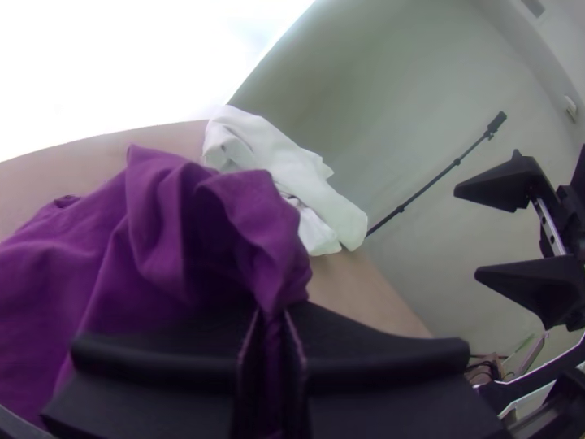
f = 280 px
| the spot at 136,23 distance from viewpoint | 36 centimeters |
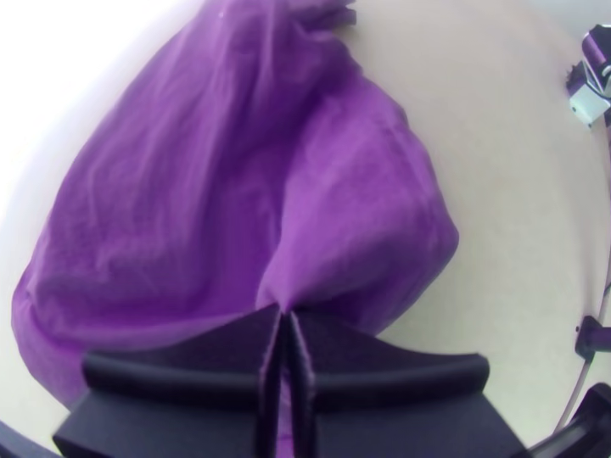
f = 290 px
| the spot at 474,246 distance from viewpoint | 22 centimeters |
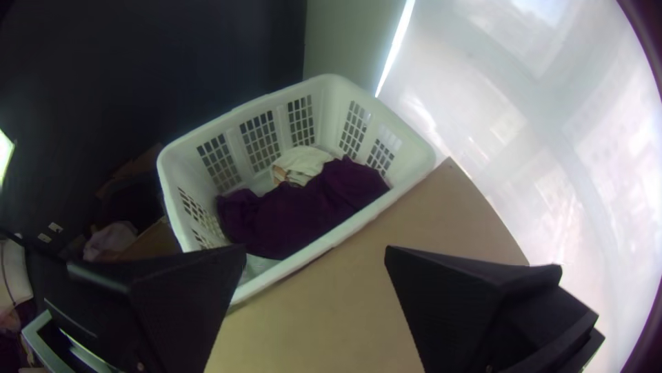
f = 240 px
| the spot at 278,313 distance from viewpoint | 35 centimeters |
